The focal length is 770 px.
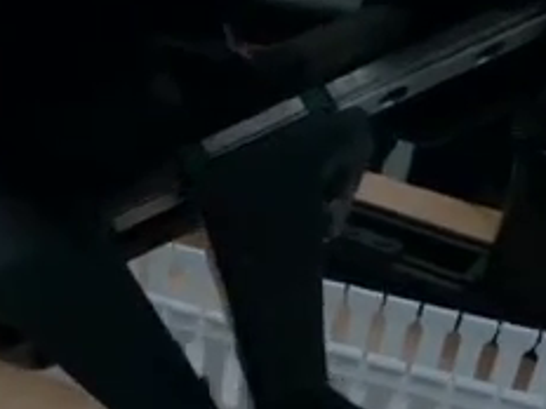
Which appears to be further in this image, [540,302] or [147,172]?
[540,302]

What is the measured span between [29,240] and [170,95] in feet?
0.112

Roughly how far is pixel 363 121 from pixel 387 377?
144 mm

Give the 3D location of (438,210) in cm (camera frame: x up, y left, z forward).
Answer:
(-0.5, -10.9, 53.6)

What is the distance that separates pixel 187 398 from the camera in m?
0.094

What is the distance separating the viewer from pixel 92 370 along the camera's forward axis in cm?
12.0

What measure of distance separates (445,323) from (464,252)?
14.0cm

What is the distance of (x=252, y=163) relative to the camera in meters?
0.122

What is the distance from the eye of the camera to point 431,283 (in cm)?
38.6

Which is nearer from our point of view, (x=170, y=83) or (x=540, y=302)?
(x=170, y=83)

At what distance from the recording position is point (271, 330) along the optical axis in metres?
0.124

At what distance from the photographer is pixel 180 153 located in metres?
0.131

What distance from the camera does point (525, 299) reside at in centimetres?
36.7

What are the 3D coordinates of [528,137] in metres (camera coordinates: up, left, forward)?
(0.028, -0.110, 0.354)

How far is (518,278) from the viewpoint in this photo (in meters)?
0.367

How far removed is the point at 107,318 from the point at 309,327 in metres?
0.033

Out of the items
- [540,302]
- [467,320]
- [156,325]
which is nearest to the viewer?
[156,325]

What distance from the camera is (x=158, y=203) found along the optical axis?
0.137m

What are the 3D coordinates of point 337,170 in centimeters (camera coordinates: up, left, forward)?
(0.5, -1.0, 13.3)

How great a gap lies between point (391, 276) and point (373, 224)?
0.068 metres

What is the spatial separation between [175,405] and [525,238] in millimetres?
301

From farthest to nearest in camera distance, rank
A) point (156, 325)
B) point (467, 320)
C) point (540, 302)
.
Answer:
point (540, 302) → point (467, 320) → point (156, 325)
